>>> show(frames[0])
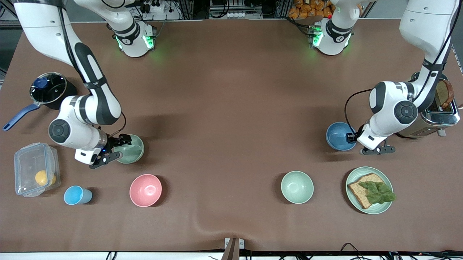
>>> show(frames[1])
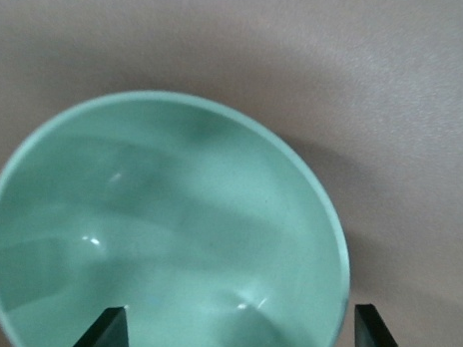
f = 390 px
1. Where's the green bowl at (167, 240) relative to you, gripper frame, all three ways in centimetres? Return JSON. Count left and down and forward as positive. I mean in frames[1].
{"left_cm": 3.9, "down_cm": -2.2, "forward_cm": 3.1}
